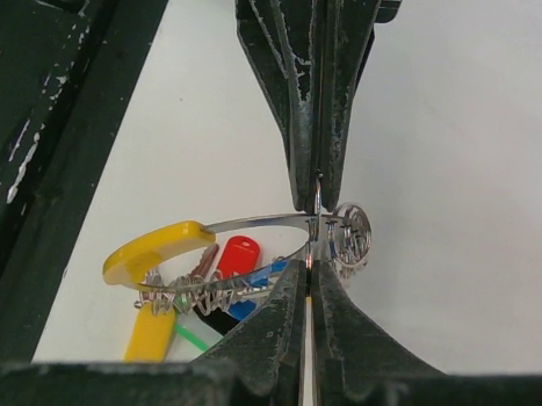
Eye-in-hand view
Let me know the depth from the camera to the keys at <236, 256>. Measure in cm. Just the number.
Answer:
32.1
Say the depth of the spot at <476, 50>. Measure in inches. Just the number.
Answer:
18.2
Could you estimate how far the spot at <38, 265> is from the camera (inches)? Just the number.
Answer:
11.8
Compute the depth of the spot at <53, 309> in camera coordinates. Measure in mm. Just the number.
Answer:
291
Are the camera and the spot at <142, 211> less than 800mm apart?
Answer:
Yes.
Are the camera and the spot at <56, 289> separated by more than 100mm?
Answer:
Yes.
